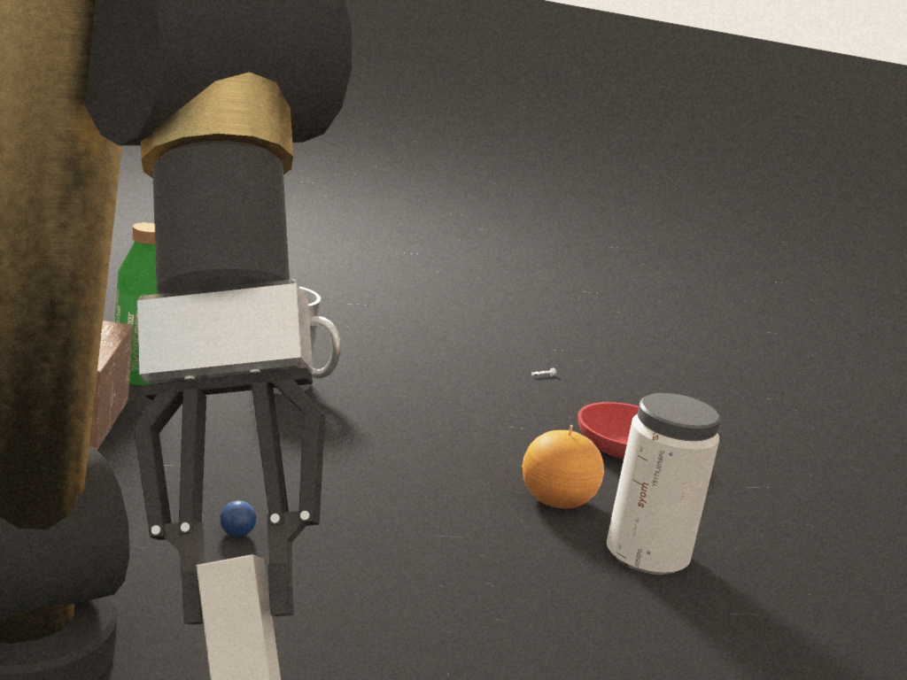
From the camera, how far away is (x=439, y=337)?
65.12 inches

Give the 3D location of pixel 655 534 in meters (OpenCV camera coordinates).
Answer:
(0.175, 0.169, 1.159)

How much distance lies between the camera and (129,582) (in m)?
1.045

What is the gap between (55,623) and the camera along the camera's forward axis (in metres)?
0.907

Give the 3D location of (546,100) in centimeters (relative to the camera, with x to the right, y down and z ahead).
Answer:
(23.4, -60.0, 334.6)

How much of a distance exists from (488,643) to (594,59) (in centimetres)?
333.1

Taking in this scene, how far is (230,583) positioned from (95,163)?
26.6 cm

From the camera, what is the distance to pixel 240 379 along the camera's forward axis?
0.687 metres

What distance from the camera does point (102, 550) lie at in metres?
0.892

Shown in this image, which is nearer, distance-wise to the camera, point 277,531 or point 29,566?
point 277,531

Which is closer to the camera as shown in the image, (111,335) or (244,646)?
(244,646)

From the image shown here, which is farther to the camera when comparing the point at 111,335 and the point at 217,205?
the point at 111,335

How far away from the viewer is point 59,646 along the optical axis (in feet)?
2.939

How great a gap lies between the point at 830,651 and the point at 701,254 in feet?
3.842

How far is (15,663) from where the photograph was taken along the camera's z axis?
34.34 inches

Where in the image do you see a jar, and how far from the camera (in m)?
[663, 482], 1.142 m

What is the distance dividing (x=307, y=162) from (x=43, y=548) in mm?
1588

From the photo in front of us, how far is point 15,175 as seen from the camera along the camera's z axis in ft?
2.476
